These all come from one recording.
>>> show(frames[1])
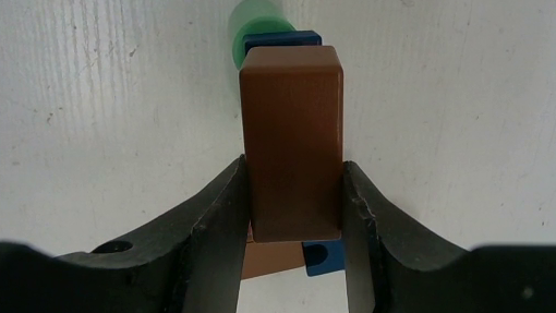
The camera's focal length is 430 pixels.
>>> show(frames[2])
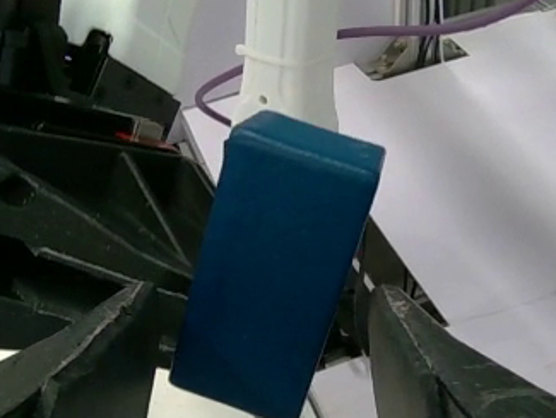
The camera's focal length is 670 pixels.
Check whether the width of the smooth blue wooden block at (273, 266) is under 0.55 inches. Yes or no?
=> No
